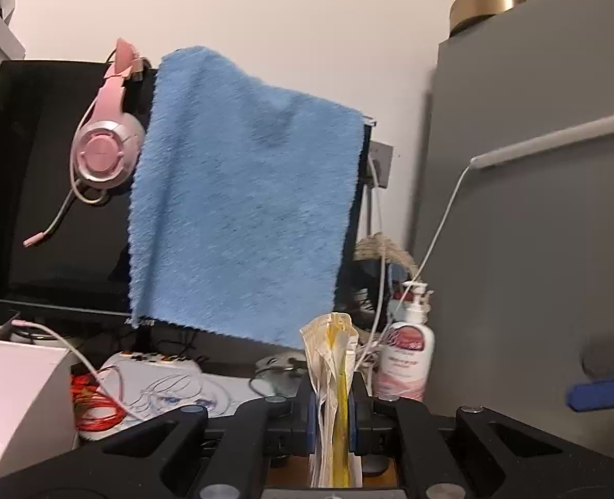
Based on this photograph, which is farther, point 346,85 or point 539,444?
point 346,85

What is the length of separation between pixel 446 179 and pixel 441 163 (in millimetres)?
37

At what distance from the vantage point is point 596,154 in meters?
0.332

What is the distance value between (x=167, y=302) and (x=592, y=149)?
55.2 centimetres

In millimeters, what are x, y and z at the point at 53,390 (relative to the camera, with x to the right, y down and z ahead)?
(-187, 95, 221)

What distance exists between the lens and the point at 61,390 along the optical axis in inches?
9.54

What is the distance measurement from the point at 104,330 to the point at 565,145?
655mm

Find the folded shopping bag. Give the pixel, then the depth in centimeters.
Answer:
[333, 397], 11.3 centimeters

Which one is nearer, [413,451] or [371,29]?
[413,451]

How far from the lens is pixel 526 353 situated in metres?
0.400

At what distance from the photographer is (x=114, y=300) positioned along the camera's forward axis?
0.459 metres

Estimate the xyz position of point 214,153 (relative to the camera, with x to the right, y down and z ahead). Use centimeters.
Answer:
(-11.9, -12.5, 47.6)

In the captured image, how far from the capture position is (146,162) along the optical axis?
41.3cm

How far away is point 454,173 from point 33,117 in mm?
631

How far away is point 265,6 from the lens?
0.634m

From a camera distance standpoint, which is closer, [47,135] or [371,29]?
[47,135]

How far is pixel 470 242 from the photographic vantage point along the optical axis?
528 mm

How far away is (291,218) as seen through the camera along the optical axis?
531 millimetres
